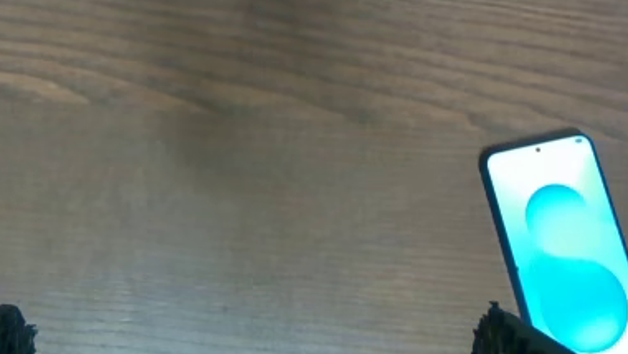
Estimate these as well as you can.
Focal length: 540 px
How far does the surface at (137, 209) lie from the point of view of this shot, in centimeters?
around 31.0 centimeters
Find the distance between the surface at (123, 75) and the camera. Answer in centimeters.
around 31.9 centimeters
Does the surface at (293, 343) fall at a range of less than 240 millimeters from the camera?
no
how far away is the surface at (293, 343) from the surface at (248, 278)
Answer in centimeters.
around 4.5 centimeters
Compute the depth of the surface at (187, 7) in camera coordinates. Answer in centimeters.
around 33.3 centimeters
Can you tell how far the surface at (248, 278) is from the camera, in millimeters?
around 317 millimeters
